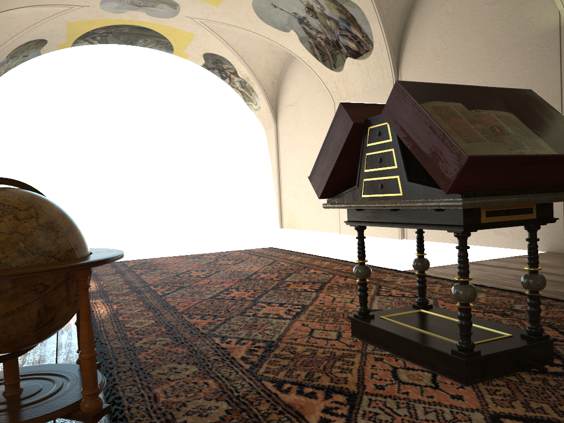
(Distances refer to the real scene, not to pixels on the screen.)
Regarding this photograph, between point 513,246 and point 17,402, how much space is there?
9471mm

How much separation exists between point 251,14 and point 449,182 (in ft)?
44.7

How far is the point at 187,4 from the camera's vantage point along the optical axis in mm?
15100

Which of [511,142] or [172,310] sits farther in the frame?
[172,310]

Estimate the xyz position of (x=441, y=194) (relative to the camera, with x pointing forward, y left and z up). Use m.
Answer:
(2.97, -0.97, 0.16)

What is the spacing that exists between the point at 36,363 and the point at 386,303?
11.5 ft

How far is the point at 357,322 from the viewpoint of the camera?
13.6 ft

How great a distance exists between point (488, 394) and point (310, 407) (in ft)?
3.48

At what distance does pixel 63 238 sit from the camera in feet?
8.41

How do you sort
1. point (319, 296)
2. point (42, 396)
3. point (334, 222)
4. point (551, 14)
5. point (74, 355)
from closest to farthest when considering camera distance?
point (42, 396) < point (74, 355) < point (319, 296) < point (551, 14) < point (334, 222)

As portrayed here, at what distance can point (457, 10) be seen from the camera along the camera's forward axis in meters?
10.8

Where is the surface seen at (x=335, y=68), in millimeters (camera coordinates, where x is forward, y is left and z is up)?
(14707, -1601, 4599)

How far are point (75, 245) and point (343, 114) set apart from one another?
2157mm

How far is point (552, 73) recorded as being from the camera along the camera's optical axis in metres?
8.84

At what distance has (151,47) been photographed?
63.2 ft

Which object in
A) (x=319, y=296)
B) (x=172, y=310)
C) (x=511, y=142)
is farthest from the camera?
(x=319, y=296)

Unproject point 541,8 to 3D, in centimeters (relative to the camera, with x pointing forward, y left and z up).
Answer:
(896, -476, 390)

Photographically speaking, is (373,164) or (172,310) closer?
(373,164)

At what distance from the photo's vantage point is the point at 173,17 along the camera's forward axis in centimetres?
1623

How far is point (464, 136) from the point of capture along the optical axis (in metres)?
2.80

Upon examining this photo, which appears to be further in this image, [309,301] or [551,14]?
[551,14]

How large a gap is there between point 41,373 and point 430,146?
108 inches

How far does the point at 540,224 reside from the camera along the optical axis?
3.30 m
